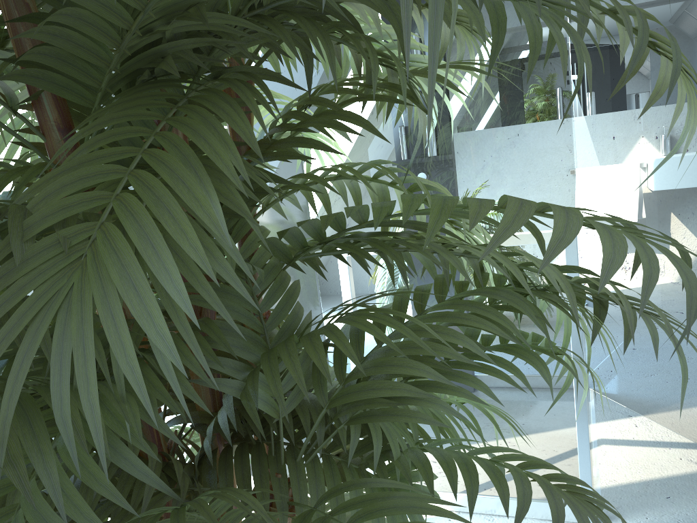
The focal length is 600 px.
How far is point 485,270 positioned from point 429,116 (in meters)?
1.51

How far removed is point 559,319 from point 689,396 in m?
1.66

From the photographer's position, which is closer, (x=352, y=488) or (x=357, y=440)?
(x=352, y=488)

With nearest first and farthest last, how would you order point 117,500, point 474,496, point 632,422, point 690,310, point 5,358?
1. point 690,310
2. point 117,500
3. point 5,358
4. point 474,496
5. point 632,422

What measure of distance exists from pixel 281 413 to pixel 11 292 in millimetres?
301

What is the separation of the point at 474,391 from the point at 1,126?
5.00ft

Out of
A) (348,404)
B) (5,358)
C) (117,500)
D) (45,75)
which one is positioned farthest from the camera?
(348,404)

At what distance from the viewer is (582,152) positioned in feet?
7.98

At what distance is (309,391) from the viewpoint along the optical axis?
26.5 inches

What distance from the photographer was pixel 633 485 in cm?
188

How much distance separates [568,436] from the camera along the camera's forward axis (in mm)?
1690

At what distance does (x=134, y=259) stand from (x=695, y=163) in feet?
6.60

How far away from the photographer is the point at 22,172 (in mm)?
493

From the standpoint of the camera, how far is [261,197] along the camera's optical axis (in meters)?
0.59

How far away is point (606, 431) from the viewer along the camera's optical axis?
7.34 ft

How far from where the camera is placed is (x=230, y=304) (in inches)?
21.1

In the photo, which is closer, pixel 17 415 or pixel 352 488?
pixel 17 415

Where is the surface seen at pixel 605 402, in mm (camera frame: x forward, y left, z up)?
(2477, -1055, -580)

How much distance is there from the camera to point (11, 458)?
294mm

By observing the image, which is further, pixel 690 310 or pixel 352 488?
pixel 352 488

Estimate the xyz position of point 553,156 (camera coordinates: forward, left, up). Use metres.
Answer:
(1.57, -0.53, 0.27)

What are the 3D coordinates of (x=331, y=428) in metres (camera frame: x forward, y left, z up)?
(0.60, 0.02, -0.17)

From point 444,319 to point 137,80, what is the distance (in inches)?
13.0
